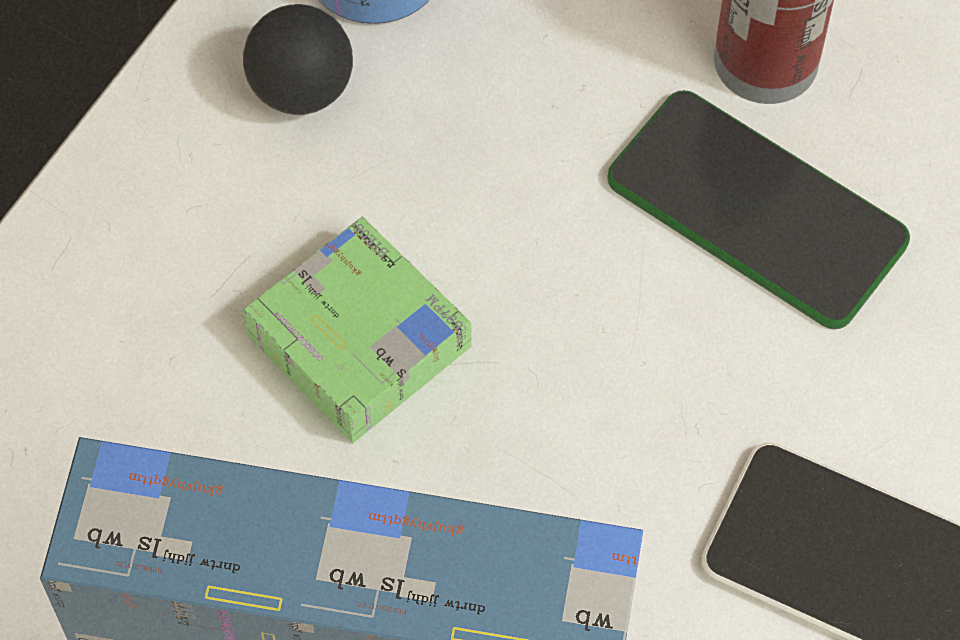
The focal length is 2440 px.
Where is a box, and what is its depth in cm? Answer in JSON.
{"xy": [357, 328], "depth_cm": 118.5}
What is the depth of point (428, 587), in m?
0.82
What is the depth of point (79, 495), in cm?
83.7
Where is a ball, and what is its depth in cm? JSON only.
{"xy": [297, 59], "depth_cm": 122.7}
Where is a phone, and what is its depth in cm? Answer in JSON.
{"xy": [759, 209], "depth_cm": 123.8}
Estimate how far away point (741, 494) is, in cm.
116.7
